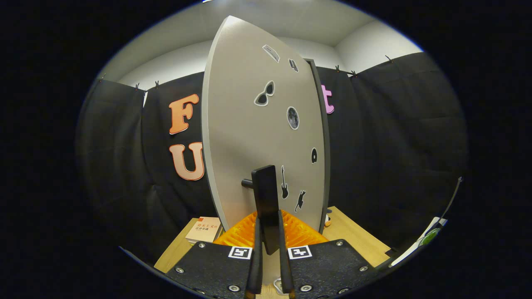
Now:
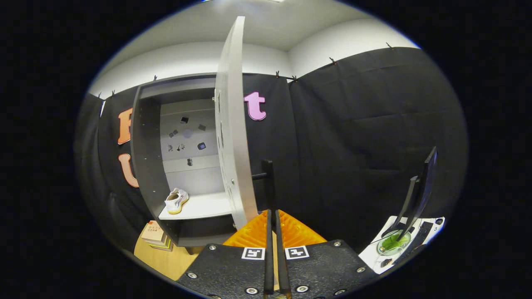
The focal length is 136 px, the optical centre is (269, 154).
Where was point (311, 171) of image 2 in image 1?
[375, 170]
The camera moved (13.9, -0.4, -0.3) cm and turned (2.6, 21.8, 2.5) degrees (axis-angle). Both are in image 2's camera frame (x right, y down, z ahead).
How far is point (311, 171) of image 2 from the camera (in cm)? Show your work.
In image 1: (375, 170)
Lens distortion: too large to triangulate
Depth ≈ 114.3 cm
